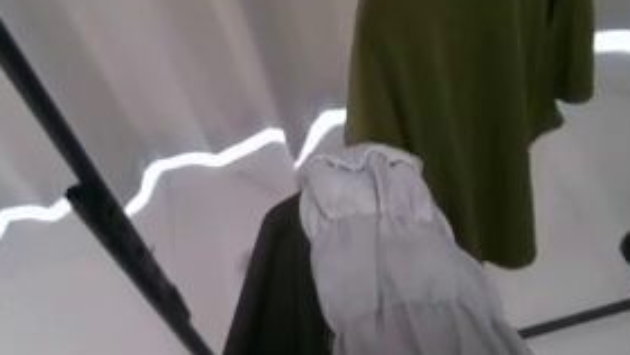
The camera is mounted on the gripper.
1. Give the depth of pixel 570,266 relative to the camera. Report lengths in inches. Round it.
About 53 in.
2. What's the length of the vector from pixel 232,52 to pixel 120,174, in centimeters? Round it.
About 38 cm.
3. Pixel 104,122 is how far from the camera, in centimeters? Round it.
About 153 cm.
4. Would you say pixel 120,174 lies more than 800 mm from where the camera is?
Yes.
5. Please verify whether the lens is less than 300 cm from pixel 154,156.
Yes.
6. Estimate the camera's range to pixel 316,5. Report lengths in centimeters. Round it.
About 146 cm.
